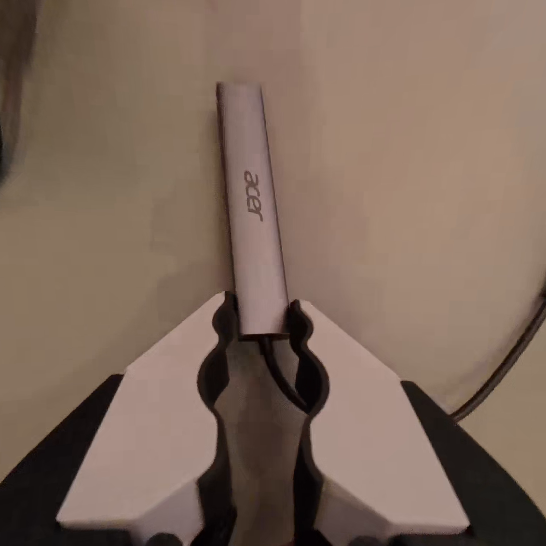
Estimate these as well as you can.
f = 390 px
Measured point to point, the surface at (9, 234) and the surface at (481, 405) are 8.7 inches apart.
From the viewpoint of this photo, the surface at (9, 234) is 7.2 inches away.
Of the surface at (369, 356) and the surface at (481, 405), the one sitting further away is the surface at (481, 405).
From the viewpoint, the surface at (481, 89) is farther than the surface at (206, 423) by approximately 5.1 inches.
